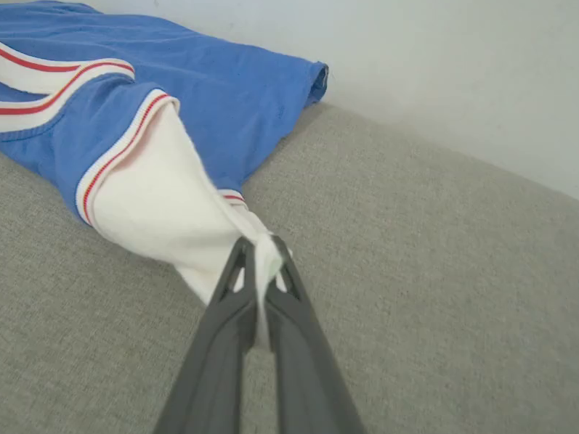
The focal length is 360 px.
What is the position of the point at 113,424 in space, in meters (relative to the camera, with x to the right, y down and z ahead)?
(-0.079, 0.094, 0.157)

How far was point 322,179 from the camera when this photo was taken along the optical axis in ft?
0.911

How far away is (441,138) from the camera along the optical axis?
454 mm

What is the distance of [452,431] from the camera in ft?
0.627

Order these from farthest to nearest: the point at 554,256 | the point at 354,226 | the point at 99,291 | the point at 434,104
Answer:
the point at 434,104
the point at 554,256
the point at 354,226
the point at 99,291

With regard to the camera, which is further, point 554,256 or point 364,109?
point 364,109

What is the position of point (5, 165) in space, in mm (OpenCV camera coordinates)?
(-187, -33, 217)

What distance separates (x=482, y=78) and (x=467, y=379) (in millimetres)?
316

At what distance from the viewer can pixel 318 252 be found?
0.766ft

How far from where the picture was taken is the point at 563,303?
0.863ft

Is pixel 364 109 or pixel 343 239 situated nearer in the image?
pixel 343 239

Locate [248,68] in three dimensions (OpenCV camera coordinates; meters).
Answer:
(-0.041, -0.147, 0.346)

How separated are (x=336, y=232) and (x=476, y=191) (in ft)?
0.504

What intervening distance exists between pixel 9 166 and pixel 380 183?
26.6 cm

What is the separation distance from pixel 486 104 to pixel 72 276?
43.2 centimetres

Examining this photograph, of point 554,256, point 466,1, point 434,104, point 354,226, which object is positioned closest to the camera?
point 354,226

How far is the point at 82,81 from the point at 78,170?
72 millimetres

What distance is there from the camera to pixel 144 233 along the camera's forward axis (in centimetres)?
14.0

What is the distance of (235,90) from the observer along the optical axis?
1.043 ft

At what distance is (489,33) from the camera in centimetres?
35.2

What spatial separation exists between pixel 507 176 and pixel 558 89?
4.54 inches

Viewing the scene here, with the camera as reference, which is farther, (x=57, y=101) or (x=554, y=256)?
(x=554, y=256)

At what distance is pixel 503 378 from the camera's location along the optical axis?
216mm
